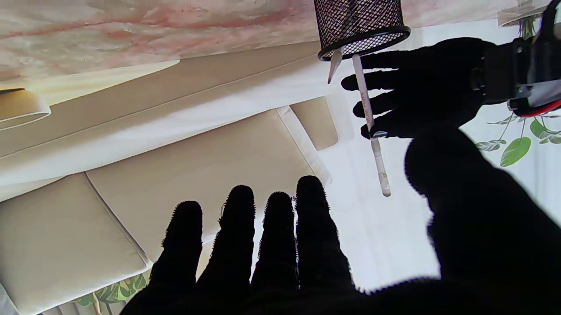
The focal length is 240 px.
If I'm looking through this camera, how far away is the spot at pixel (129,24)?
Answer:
29.9 centimeters.
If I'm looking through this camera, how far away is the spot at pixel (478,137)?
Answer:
66.9 centimeters.
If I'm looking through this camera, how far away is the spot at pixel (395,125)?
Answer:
25.6 centimeters.
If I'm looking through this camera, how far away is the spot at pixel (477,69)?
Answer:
21.6 centimeters.
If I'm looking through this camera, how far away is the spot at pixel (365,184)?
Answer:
58.6 centimeters.
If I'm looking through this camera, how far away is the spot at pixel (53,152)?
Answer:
41.8 centimeters.
